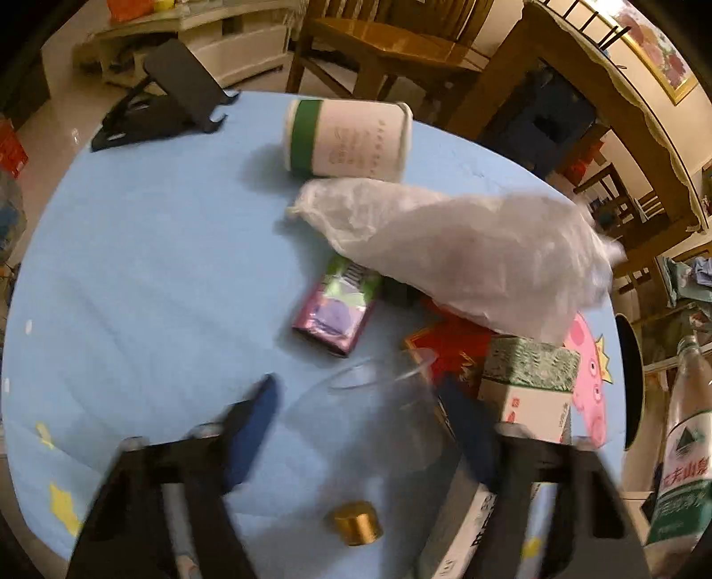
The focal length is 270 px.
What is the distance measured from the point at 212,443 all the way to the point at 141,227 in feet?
0.469

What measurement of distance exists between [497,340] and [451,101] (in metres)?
0.850

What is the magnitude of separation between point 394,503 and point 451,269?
0.124 metres

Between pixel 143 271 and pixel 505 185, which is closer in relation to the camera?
pixel 143 271

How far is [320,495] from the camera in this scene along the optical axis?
0.112m

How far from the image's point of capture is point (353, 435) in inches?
5.00

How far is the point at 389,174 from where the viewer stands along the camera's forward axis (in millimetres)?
139

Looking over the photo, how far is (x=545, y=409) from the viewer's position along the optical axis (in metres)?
0.089

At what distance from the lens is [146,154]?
0.141 m

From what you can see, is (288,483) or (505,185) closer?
(288,483)

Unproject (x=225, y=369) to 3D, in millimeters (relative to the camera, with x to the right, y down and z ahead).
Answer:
(-65, 30, 120)

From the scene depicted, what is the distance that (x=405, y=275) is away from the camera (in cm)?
12.4

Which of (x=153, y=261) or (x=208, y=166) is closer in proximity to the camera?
(x=153, y=261)

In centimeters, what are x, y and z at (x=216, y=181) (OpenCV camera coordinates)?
(-9.5, -8.4, 15.0)

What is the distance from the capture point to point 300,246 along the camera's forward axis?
0.497ft

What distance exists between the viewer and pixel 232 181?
15.3 cm

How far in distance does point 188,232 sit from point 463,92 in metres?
0.804
